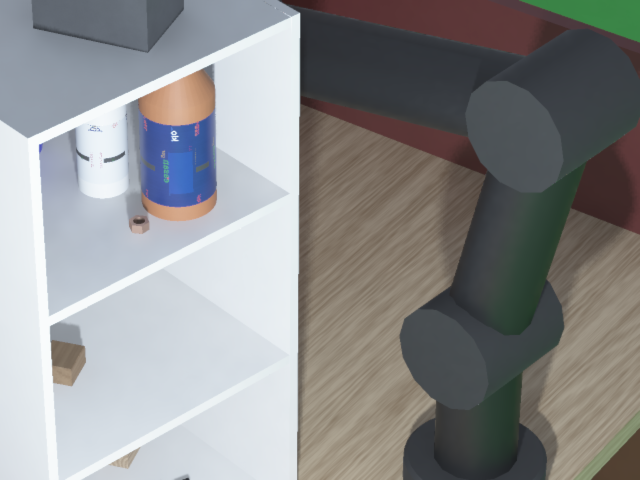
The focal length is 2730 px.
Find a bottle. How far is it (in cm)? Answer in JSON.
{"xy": [179, 148], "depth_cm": 236.7}
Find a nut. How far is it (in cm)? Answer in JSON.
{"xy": [139, 224], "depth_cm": 239.3}
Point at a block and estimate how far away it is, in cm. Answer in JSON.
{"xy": [66, 362], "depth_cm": 251.0}
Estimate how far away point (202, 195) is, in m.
2.406
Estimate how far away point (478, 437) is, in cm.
262.2
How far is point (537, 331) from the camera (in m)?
2.576
